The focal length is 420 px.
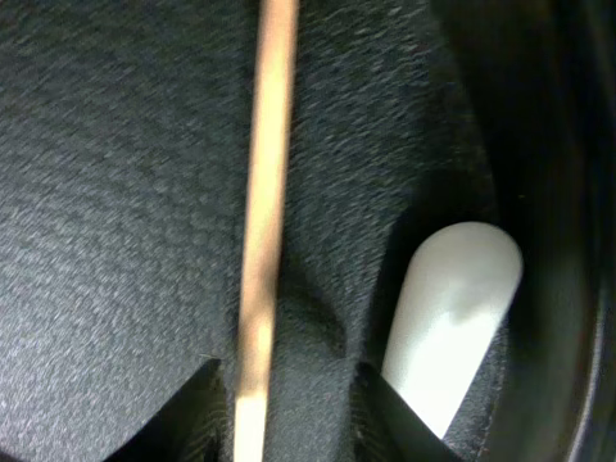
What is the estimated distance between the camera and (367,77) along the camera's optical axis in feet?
0.258

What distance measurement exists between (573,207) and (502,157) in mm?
17

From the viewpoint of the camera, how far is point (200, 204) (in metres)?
0.088

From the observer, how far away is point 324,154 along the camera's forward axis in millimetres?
83

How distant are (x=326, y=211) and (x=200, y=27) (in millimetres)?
42

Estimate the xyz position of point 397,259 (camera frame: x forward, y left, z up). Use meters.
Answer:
(0.092, -0.019, -0.006)

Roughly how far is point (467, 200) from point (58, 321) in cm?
9.9

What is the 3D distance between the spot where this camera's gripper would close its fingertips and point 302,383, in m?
0.013

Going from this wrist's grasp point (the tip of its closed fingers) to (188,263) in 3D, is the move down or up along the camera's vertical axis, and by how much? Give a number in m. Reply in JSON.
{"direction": "up", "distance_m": 0.027}

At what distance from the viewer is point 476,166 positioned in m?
0.086

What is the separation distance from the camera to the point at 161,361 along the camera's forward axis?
0.104 m

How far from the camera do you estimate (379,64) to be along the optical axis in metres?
0.078

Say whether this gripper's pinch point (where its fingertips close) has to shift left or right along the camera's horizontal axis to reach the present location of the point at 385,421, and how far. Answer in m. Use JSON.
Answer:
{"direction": "right", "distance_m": 0.019}

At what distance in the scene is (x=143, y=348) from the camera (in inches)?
4.01

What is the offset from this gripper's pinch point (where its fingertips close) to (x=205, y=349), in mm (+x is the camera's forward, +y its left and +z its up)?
(8, 19, 5)

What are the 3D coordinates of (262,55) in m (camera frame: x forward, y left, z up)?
(0.073, 0.008, 0.031)

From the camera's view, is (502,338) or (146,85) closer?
(146,85)

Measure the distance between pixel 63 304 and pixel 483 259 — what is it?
3.69 inches

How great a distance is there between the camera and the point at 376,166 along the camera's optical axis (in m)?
0.086

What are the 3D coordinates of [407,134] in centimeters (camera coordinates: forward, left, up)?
(8.3, -1.9, 1.9)

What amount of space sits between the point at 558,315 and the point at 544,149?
3.5 cm

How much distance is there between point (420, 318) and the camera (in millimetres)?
87

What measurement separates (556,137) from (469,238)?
0.083 feet
